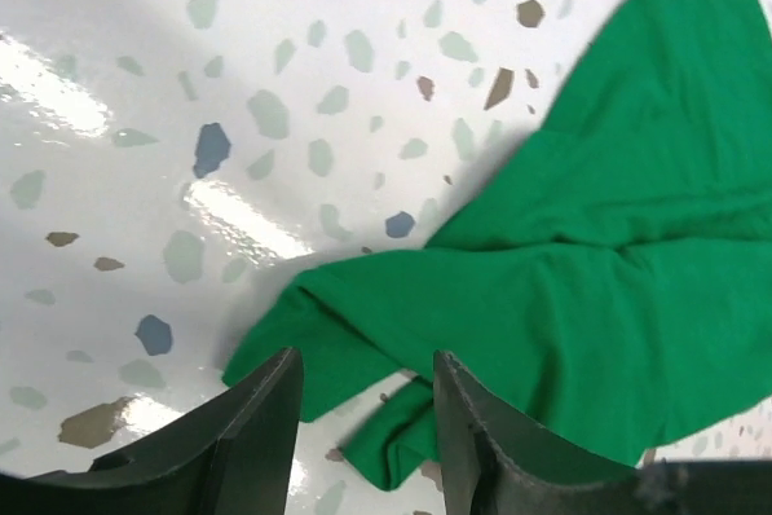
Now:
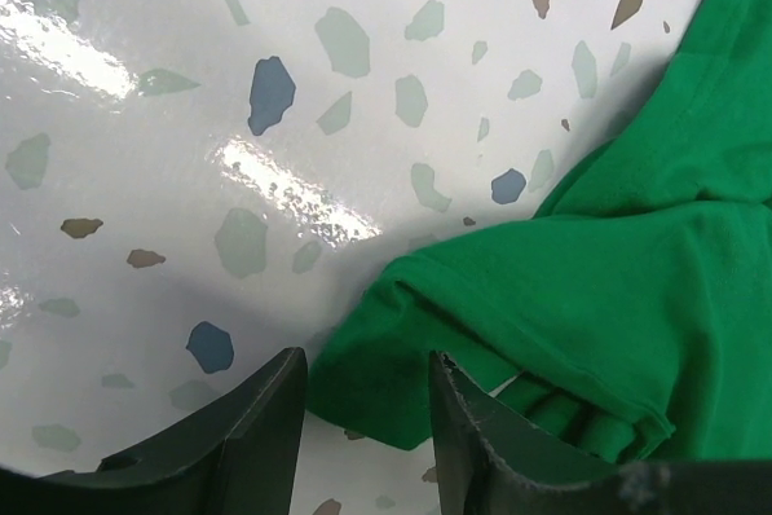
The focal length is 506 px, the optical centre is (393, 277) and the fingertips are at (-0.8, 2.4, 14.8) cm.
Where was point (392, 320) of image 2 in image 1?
[297, 319]
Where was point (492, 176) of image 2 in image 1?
[385, 216]
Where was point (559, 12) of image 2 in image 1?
[441, 96]
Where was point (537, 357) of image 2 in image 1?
[414, 358]
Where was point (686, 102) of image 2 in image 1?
[538, 167]
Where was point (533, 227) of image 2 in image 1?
[409, 254]
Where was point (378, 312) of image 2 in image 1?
[287, 313]
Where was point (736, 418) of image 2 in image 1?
[590, 420]
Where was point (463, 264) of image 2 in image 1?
[356, 279]
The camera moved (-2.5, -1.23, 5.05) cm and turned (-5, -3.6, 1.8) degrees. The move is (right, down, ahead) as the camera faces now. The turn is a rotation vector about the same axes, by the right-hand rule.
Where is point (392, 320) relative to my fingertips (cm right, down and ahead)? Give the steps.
Same point in image 1: (297, 319)
Lens distortion: small
Corrected for the turn = (297, 319) rotated by (5, 3.6, -1.8) degrees = (331, 277)
Disparity in x = 331 - 392 = -61 px
Pixels from centre = 331 - 393 = -62 px
Depth = (focal length × move right - pixels from centre × move ahead) / disparity = (506 × (-2.5) - (-62) × 5.05) / (-61) = (-1265 - (-313.1)) / (-61) = -951.9 / (-61) = 15.6 cm
Right of the camera = (x - centre x) × depth / focal length = (392 - 393) × 15.6 / 506 = 0.0 cm
Down from the camera = (y - centre y) × depth / focal length = (320 - 277) × 15.6 / 506 = 1.3 cm
Offset = (right, down, depth) - fingertips = (0.0, 1.3, 15.6) - (-0.8, 2.4, 14.8) = (0.8, -1.1, 0.8) cm
Would the fingertips close on that exact spot? maybe
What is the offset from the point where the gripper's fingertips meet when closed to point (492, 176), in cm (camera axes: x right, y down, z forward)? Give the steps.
Same point in image 1: (385, 216)
Lens distortion: small
Corrected for the turn = (385, 216) rotated by (5, 3.6, -1.8) degrees = (414, 170)
Disparity in x = 414 - 492 = -78 px
Pixels from centre = 414 - 393 = 21 px
Depth = (focal length × move right - pixels from centre × move ahead) / disparity = (506 × (-2.5) - 21 × 5.05) / (-78) = (-1265 - 106.05) / (-78) = -1371.05 / (-78) = 17.6 cm
Right of the camera = (x - centre x) × depth / focal length = (492 - 393) × 17.6 / 506 = 3.4 cm
Down from the camera = (y - centre y) × depth / focal length = (176 - 277) × 17.6 / 506 = -3.5 cm
Offset = (right, down, depth) - fingertips = (3.4, -3.5, 17.6) - (-0.8, 2.4, 14.8) = (4.2, -5.9, 2.8) cm
Would the fingertips close on that exact spot? no
